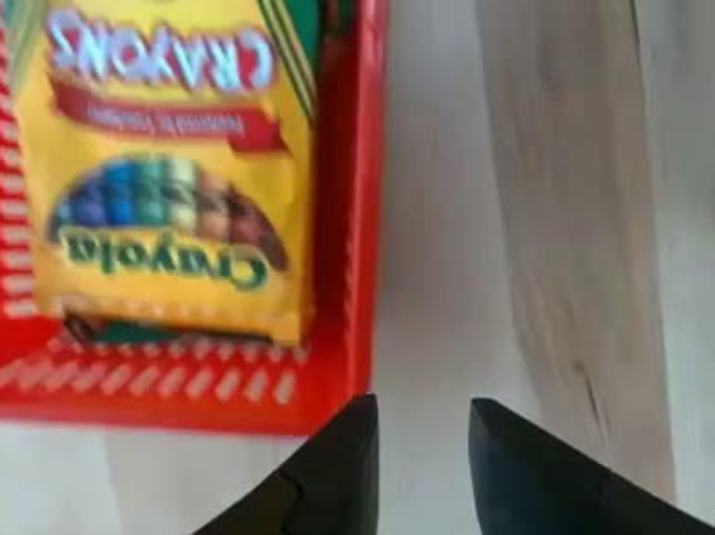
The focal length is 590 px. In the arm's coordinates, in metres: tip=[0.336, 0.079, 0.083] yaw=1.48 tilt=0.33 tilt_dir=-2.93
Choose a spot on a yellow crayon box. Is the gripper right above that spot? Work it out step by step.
Yellow crayon box: pixel (169, 173)
Going straight down, the gripper lands at: (429, 385)
Gap right in the picture ~ -0.058 m
Gap up in the picture ~ 0.056 m
Picture right, in the arm's axes = (cos(yaw), sin(yaw)) = (cos(1.48), sin(1.48)) = (0.091, 0.996)
Picture up, in the arm's axes = (-sin(yaw), cos(yaw)) = (-0.996, 0.091)
Move = gap right * picture right + gap up * picture up = -0.058 * (0.091, 0.996) + 0.056 * (-0.996, 0.091) = (-0.061, -0.053) m
Goal = tip + move = (0.336, 0.079) + (-0.061, -0.053) = (0.275, 0.026) m
Length of the move = sqrt((-0.061)**2 + (-0.053)**2) = 0.081 m
Lined up (within 0.02 m)? 0.081 >= 0.02, so no
